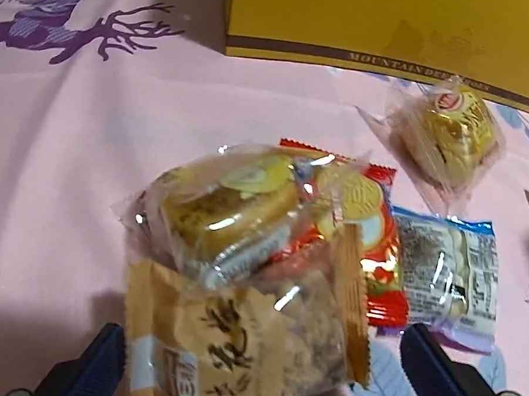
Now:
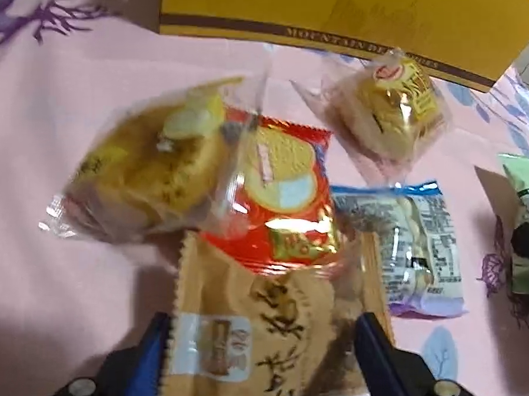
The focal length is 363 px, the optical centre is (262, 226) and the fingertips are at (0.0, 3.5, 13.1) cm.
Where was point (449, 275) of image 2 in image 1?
[485, 310]
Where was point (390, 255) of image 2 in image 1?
[431, 277]
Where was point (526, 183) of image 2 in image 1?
out of view
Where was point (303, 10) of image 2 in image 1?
[366, 36]
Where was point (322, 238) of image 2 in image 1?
[388, 276]
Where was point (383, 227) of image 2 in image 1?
[430, 249]
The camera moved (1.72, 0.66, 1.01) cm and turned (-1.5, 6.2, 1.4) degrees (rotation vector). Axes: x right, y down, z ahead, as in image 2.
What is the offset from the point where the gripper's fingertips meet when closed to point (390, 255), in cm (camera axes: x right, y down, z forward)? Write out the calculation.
Match in image 1: (431, 277)
Lens distortion: too large to triangulate
Depth ≈ 14.9 cm
Right of the camera ≈ 5.5 cm
Down from the camera ≈ 1.3 cm
Offset = (right, down, depth) - fingertips = (5.5, 1.3, 14.9) - (0.0, 3.5, 13.1) = (5.5, -2.2, 1.8) cm
Between the fingers? no
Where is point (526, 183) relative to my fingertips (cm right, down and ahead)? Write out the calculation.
Match in image 1: out of view, so can't triangulate
Depth ≈ 19.3 cm
Right of the camera ≈ 17.6 cm
Down from the camera ≈ -2.9 cm
Offset = (right, down, depth) - fingertips = (17.6, -2.9, 19.3) - (0.0, 3.5, 13.1) = (17.6, -6.4, 6.2) cm
Between the fingers? no
